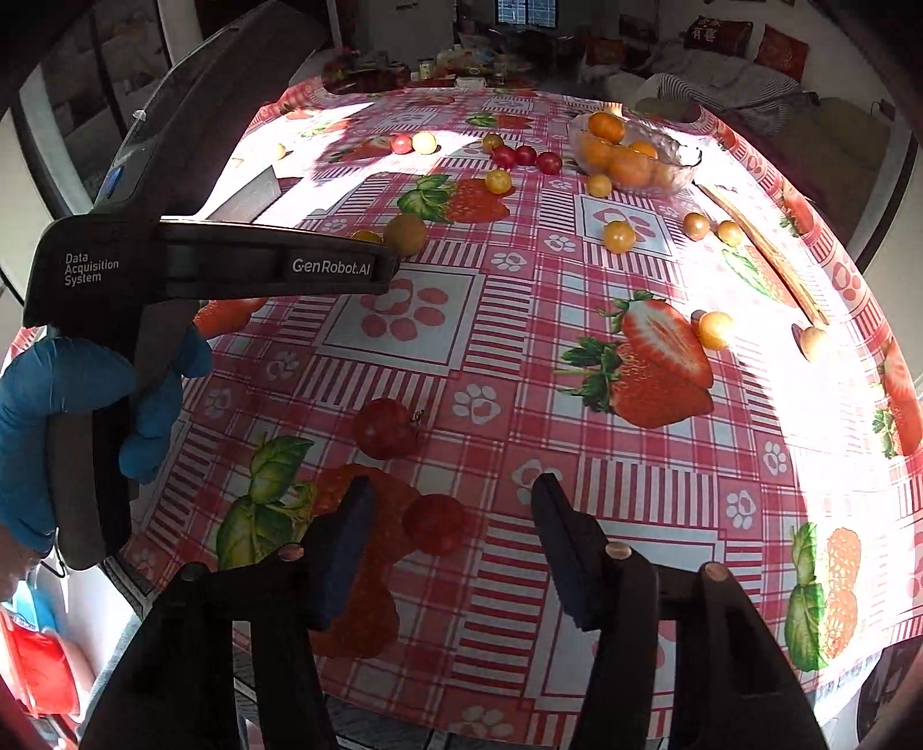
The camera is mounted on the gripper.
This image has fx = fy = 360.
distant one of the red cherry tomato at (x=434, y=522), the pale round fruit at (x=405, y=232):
The pale round fruit.
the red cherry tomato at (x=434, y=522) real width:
2.2 cm.
